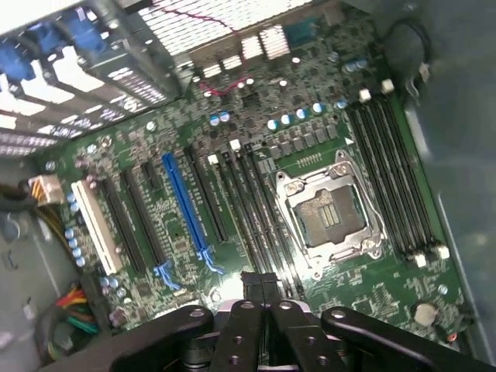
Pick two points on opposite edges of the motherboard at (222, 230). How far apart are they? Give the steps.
Actual span ≈ 31.4 cm
Edge pixels: (89, 275), (420, 164)
Span in pixels = √((420 - 89)² + (275 - 164)²) = 349 px
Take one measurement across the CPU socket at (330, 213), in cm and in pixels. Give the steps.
Actual span ≈ 8.3 cm
Edge pixels: (316, 171), (346, 258)
Span in pixels = √((346 - 316)² + (258 - 171)²) = 92 px
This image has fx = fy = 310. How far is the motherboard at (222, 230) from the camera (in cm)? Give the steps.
Depth = focal length · actual span / span in pixels = 310 · 31.4 / 349 = 27.9 cm
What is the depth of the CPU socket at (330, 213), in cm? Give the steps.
Depth = focal length · actual span / span in pixels = 310 · 8.3 / 92 = 28.0 cm
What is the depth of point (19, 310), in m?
0.22
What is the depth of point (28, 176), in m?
0.27
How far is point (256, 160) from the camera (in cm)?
27.0
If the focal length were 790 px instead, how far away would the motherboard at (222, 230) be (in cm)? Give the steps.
Depth = focal length · actual span / span in pixels = 790 · 31.4 / 349 = 71.1 cm
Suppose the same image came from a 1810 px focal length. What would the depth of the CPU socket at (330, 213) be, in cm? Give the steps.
Depth = focal length · actual span / span in pixels = 1810 · 8.3 / 92 = 163.3 cm
